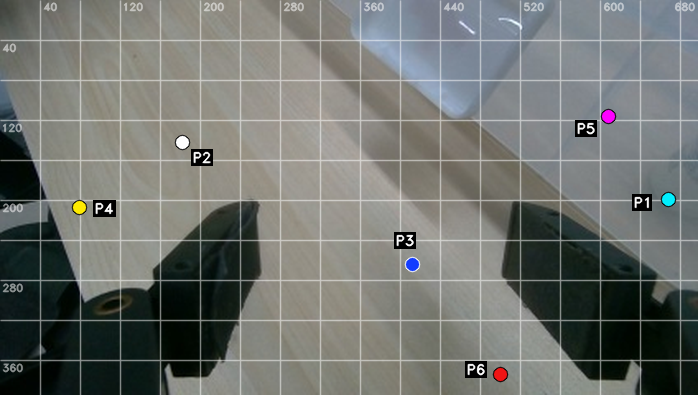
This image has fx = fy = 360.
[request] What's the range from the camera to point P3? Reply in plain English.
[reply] Measured from the camera, point P3 is 6.4 in away.
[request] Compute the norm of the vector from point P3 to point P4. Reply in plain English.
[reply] distance from point P3 to point P4 is roughly 7.2 in
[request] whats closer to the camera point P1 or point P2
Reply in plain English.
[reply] For point P1 versus point P2, closer to the camera is point P1.
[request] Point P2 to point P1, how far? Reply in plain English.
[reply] Point P1 lies at a distance from point P2 of about 9.8 in.
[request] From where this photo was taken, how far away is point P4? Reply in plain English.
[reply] From the lens, point P4 is about 7.7 in away.
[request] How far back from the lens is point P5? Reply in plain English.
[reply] Point P5 is at a depth of 7.2 in.
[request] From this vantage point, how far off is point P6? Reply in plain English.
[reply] Judging by eye, point P6 is 5.6 in from the camera.
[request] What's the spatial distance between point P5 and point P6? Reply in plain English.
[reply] The actual distance between point P5 and point P6 is close to 5.5 in.
